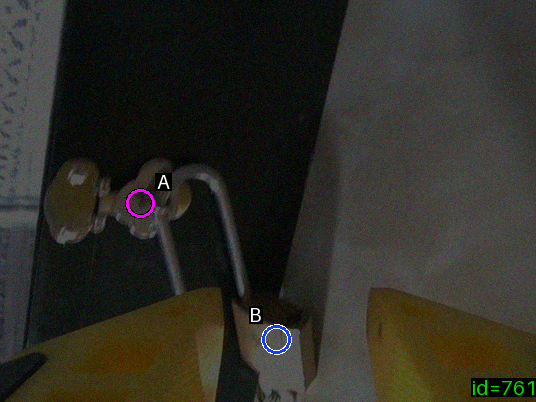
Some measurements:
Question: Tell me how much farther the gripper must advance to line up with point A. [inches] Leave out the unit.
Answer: 1.3

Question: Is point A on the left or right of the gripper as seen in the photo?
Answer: left

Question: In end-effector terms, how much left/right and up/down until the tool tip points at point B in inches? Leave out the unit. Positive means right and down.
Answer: -0.2, 1.8

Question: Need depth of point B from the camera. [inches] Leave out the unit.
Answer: 5.5

